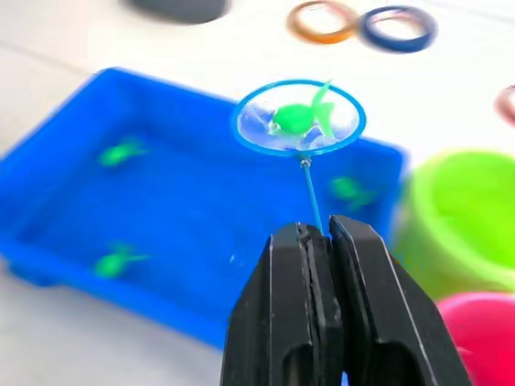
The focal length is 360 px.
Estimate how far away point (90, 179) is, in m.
0.32
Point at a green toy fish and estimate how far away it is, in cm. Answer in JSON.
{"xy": [294, 119], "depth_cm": 21.0}
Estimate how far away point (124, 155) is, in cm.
34.0
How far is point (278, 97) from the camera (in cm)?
22.6
